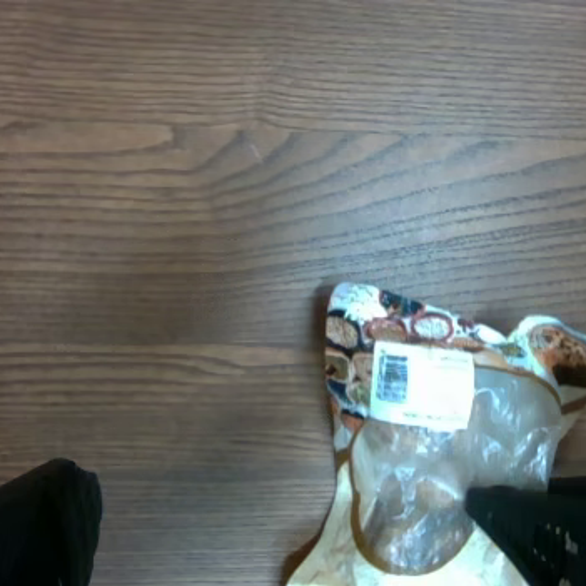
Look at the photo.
How far do the arm's fingertips sit from the white barcode label near (x=423, y=376)?
Around 0.176m, I'd say.

What is the lateral distance, with direction, from the gripper tips to the snack bag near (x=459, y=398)?
Around 0.054m to the right.

How much more must the gripper move forward for its fingers to be level with the snack bag?
The snack bag: 0.150m.

